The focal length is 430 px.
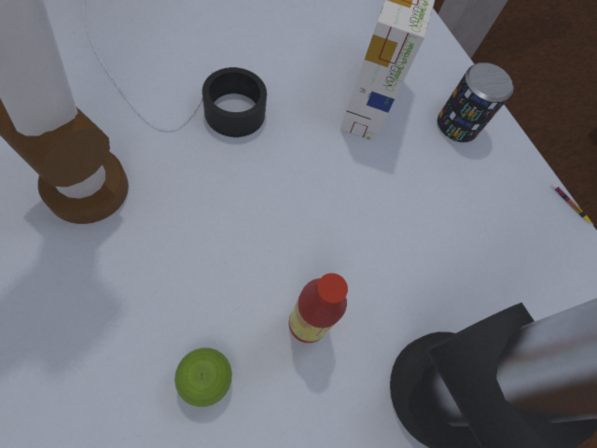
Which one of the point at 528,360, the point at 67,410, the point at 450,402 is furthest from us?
the point at 67,410

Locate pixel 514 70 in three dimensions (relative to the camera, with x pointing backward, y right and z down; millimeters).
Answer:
(-2103, 1054, -749)

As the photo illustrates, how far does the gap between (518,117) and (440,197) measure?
1.590m

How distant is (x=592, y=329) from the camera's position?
0.294 m

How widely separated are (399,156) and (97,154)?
0.442m

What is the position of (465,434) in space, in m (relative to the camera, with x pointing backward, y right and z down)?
(-0.496, 0.193, 0.242)

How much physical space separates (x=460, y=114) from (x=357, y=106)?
0.540ft

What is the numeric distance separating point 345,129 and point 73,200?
410 mm

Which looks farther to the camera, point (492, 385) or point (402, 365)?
point (402, 365)

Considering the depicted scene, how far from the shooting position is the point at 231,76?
667mm

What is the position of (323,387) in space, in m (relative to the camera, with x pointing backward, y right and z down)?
(-0.531, 0.030, 0.202)

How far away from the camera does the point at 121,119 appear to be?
2.153 ft

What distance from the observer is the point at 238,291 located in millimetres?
568

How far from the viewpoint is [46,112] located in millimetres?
419

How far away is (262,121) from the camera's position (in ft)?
2.229

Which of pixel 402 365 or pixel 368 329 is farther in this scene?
pixel 368 329

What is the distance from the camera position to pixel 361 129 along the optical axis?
2.238 feet

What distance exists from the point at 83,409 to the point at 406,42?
572 millimetres

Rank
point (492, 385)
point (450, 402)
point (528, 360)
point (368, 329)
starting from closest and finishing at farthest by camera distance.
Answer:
point (528, 360)
point (492, 385)
point (450, 402)
point (368, 329)

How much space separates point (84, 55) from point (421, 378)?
27.45 inches

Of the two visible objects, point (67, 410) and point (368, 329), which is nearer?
point (67, 410)

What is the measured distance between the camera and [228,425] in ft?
1.643

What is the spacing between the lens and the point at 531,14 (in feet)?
7.544
